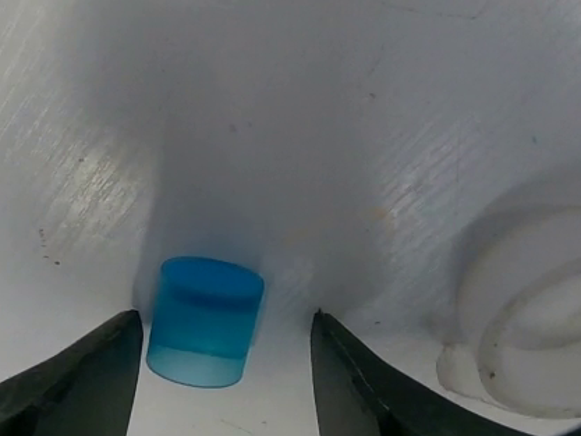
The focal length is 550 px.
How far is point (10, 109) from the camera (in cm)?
12.2
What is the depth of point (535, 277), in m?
0.13
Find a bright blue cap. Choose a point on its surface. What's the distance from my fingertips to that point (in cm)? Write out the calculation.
Where the fingertips would meet: at (223, 328), depth ~ 14.9 cm
Bright blue cap: at (209, 297), depth ~ 13.4 cm
Forward = object depth - fingertip depth = 13.4 - 14.9 = -1.5 cm
Right of the fingertips ~ -0.3 cm
Down from the fingertips ~ -0.9 cm
Straight-line distance = sqrt(forward**2 + right**2 + down**2) = sqrt((-1.5)**2 + (-0.3)**2 + (-0.9)**2) = 1.8 cm
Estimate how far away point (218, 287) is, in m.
0.13
